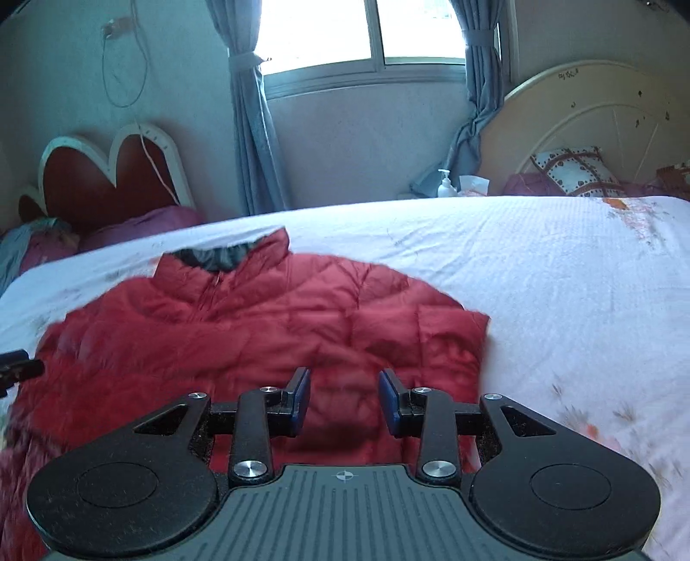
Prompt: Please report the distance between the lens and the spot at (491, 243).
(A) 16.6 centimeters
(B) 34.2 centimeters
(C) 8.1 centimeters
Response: (B) 34.2 centimeters

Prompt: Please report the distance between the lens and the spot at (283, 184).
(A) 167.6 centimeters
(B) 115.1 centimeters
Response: (B) 115.1 centimeters

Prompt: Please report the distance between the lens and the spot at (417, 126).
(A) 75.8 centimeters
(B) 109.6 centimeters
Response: (B) 109.6 centimeters

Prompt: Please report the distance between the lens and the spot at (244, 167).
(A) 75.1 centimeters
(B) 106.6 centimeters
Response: (B) 106.6 centimeters

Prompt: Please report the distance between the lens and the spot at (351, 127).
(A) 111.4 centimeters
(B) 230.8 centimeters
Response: (A) 111.4 centimeters

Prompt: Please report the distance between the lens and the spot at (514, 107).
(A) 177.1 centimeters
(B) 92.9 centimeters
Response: (B) 92.9 centimeters

